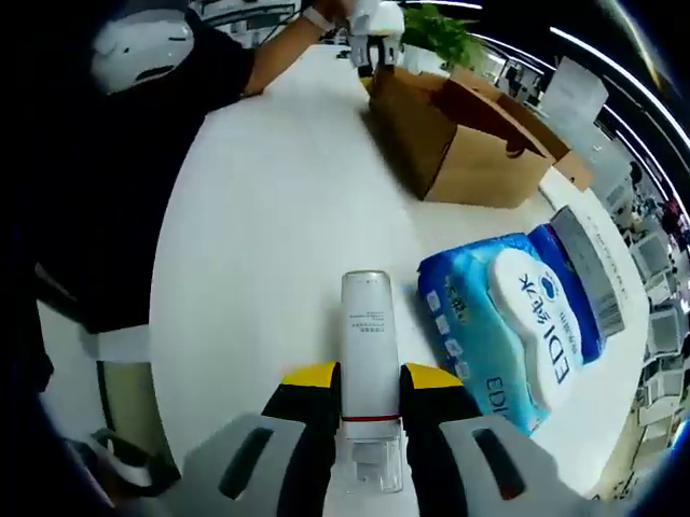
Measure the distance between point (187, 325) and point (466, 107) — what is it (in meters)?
0.49

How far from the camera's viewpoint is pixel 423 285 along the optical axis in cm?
16.1

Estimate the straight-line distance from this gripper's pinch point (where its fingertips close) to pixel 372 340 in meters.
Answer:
0.03

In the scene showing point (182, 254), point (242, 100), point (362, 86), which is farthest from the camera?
point (362, 86)

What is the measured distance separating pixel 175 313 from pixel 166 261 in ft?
0.18

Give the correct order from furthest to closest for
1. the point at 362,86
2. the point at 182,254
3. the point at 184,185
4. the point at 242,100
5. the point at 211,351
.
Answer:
the point at 362,86
the point at 242,100
the point at 184,185
the point at 182,254
the point at 211,351

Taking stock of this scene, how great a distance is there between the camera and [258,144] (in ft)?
0.82

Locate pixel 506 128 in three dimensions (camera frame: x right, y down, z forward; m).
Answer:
(0.215, -0.201, 0.245)

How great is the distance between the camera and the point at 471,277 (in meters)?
0.12

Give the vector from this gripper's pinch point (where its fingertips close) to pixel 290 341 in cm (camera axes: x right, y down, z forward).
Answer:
(-6.0, -0.1, 1.5)

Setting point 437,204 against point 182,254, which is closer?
point 182,254

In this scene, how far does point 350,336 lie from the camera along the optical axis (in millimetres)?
110

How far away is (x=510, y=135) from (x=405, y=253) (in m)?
0.26

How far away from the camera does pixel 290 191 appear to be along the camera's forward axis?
212mm

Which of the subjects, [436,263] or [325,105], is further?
[325,105]

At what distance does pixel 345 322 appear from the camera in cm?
11.5

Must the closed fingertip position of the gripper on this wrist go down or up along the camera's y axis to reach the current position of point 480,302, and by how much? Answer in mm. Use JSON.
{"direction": "up", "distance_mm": 33}

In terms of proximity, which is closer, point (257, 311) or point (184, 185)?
point (257, 311)

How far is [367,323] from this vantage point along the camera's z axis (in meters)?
0.11

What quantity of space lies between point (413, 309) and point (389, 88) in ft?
0.99

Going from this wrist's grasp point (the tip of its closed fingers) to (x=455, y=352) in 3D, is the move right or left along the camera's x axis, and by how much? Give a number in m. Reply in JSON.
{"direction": "right", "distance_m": 0.052}

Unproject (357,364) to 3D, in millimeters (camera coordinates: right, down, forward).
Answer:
(-2, 49, 102)

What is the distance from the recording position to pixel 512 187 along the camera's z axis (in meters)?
0.22

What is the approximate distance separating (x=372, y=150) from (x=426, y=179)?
0.317ft

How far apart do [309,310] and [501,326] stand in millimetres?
125

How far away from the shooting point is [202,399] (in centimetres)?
10.8

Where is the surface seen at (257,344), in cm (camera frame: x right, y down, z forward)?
(-7.2, 5.6, 13.8)
